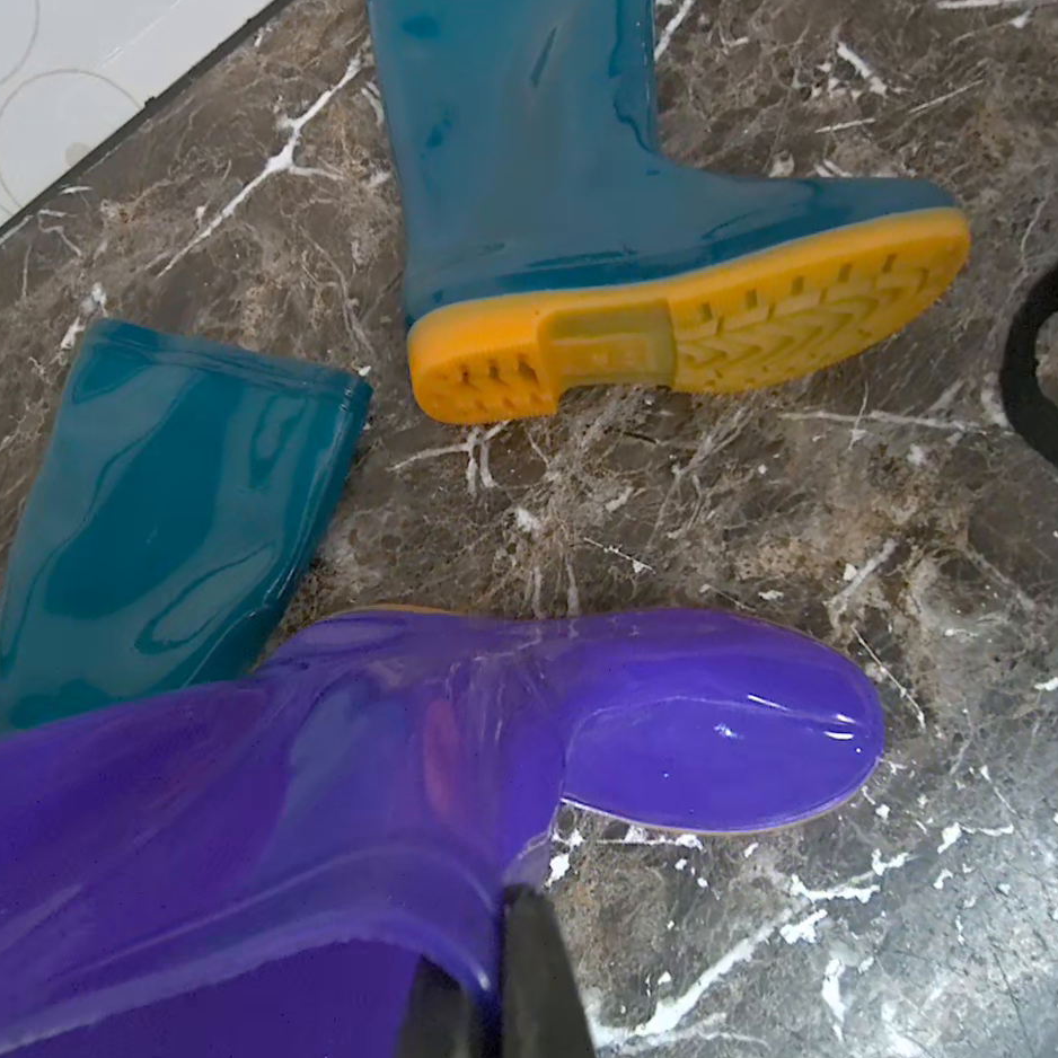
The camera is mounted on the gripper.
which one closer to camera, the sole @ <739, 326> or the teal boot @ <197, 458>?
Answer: The sole.
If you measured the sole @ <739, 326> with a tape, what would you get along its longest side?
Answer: Around 24 cm.
